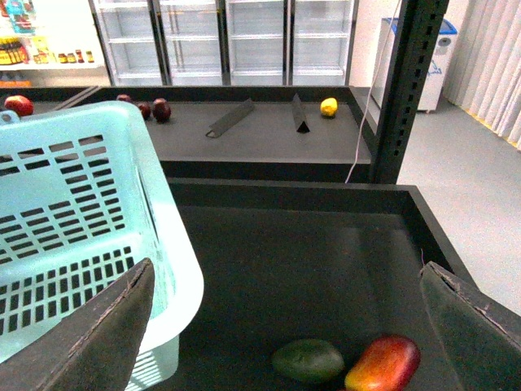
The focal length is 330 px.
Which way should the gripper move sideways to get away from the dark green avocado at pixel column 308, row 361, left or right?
Left

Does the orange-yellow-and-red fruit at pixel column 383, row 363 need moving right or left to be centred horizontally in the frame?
Left

